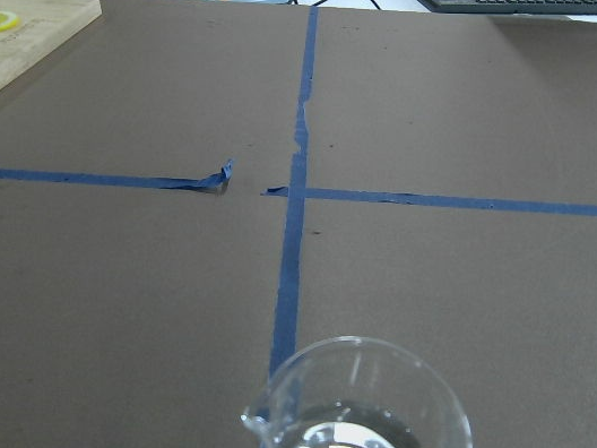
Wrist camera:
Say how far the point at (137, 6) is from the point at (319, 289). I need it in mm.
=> 489
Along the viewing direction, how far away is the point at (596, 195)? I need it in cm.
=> 32.4
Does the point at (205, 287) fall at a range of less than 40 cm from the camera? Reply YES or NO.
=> YES.
